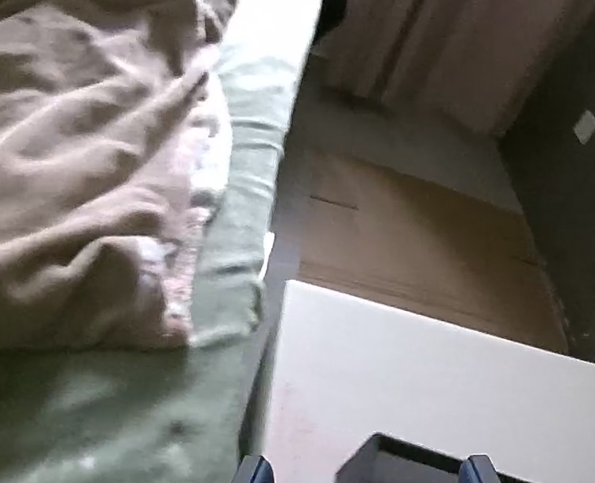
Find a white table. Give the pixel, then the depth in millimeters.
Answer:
[438, 378], 322 millimeters

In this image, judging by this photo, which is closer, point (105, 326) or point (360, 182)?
point (105, 326)

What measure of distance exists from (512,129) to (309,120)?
758mm

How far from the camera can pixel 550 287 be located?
1.196 metres

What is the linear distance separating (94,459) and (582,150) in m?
1.398

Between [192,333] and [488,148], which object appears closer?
[192,333]

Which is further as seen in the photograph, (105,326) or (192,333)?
(192,333)

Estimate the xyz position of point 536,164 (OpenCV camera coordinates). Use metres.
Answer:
(0.759, -0.280, 1.431)

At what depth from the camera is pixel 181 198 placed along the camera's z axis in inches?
14.17

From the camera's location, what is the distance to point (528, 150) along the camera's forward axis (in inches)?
58.64

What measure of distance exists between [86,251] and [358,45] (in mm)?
1390

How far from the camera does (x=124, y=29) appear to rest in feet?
1.406

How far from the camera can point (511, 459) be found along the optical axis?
0.286 m

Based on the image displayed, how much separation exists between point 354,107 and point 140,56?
126.0 cm

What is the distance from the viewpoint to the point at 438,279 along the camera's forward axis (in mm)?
1096

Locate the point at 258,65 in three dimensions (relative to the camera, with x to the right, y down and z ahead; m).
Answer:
(-0.058, -0.243, 0.633)

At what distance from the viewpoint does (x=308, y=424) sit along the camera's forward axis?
0.893 ft

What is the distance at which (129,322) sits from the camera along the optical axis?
27.3 centimetres
